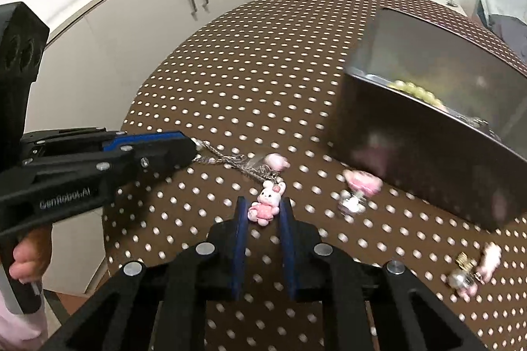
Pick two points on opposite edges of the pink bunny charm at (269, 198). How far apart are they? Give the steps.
True span ≈ 2.6 cm
Edges: (257, 222), (279, 183)
Span in pixels = √((279 - 257)² + (222 - 183)²) = 45 px
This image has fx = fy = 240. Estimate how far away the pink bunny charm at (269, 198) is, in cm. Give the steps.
Depth = focal length · true span / span in pixels = 240 · 2.6 / 45 = 13.9 cm
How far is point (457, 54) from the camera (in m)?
0.117
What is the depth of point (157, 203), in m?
0.145
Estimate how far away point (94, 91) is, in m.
0.524
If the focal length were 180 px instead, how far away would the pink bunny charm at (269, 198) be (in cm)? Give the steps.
Depth = focal length · true span / span in pixels = 180 · 2.6 / 45 = 10.4 cm
